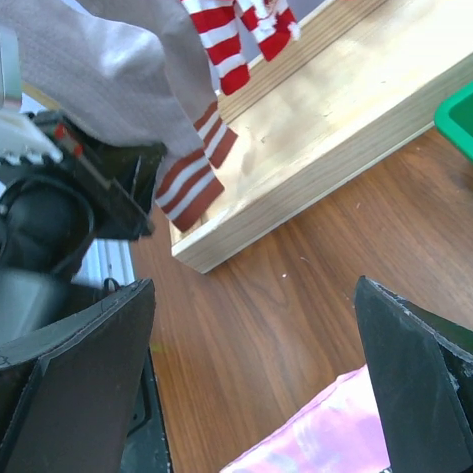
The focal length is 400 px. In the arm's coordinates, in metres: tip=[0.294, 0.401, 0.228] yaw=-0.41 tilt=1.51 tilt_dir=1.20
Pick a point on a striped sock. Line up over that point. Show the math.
Striped sock: at (228, 44)
Spot straight below the gripper: (413, 397)
Gap right in the picture ≈ -0.061 m
Gap up in the picture ≈ 0.307 m
Picture right, in the arm's axes = (cos(yaw), sin(yaw)) = (cos(-0.41), sin(-0.41)) = (0.917, -0.399)
Picture up, in the arm's axes = (-sin(yaw), cos(yaw)) = (0.399, 0.917)
Move = gap right · picture right + gap up · picture up = -0.061 · (0.917, -0.399) + 0.307 · (0.399, 0.917) = (0.067, 0.306) m
Goal = tip + move = (0.294, 0.401) + (0.067, 0.306) = (0.361, 0.707) m
Distance to move = √(0.067² + 0.306²) = 0.313 m
Lined up already (within 0.02 m)? 0.313 ≥ 0.02, so no
